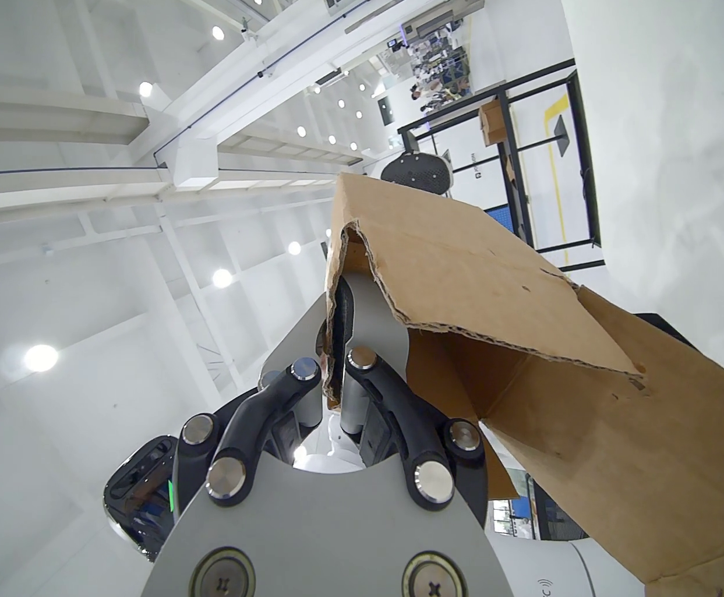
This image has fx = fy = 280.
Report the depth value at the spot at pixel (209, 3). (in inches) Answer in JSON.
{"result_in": 115.3}

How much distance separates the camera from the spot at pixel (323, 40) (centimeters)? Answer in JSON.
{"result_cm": 265.3}

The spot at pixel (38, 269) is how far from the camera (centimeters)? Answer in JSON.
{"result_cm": 204.4}

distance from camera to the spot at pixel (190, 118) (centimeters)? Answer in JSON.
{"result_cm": 248.5}

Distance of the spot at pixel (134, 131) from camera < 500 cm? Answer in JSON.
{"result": true}

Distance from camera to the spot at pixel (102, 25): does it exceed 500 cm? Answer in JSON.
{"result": false}

